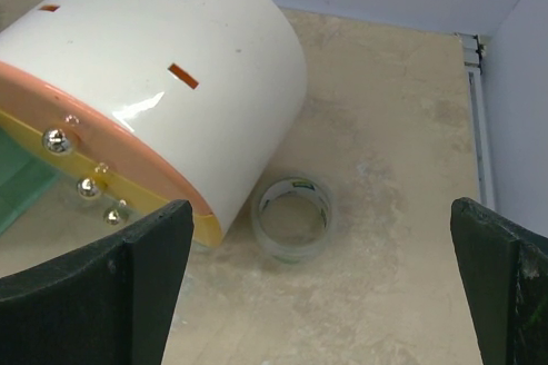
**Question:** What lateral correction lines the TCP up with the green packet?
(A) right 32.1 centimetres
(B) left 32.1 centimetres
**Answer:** (B)

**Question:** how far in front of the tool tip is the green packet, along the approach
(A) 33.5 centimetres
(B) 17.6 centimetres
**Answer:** (B)

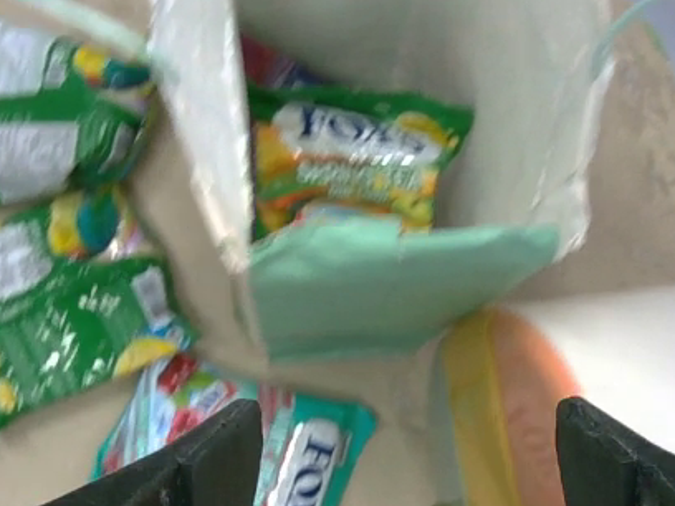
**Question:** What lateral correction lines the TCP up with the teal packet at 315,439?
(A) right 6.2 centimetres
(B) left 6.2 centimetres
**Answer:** (B)

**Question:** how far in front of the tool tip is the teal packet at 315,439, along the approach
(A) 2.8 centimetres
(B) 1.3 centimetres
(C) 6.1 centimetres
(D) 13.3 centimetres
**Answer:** (D)

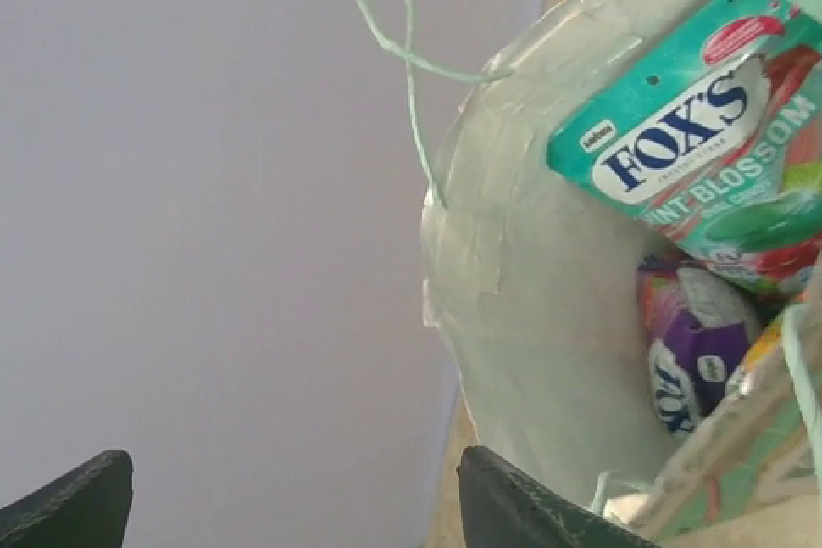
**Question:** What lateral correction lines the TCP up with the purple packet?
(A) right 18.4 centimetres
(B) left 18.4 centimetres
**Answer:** (A)

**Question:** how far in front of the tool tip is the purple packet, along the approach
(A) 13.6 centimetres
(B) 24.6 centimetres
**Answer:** (A)

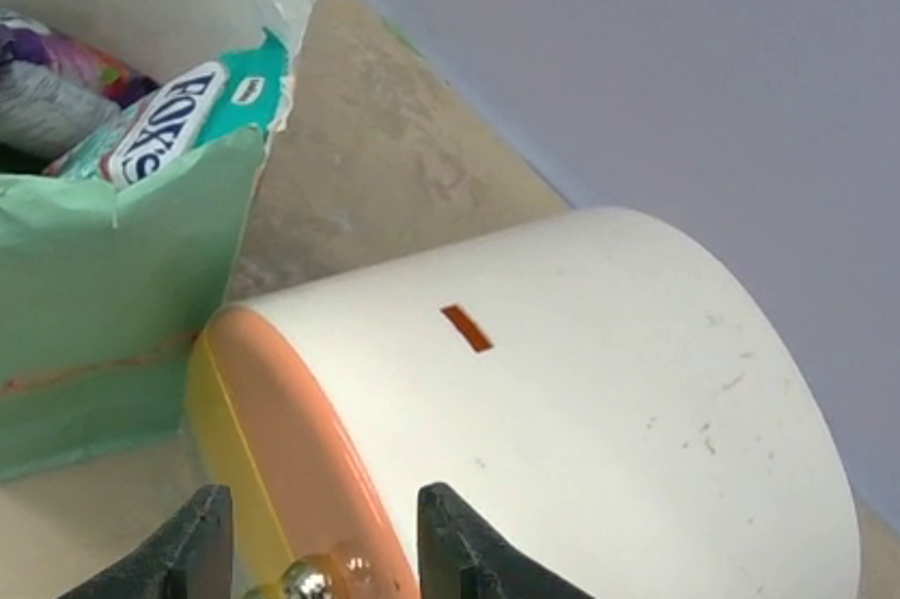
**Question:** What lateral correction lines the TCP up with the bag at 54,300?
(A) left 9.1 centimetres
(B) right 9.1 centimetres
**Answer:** (A)

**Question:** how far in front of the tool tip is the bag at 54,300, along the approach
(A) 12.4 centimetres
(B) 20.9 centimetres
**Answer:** (A)

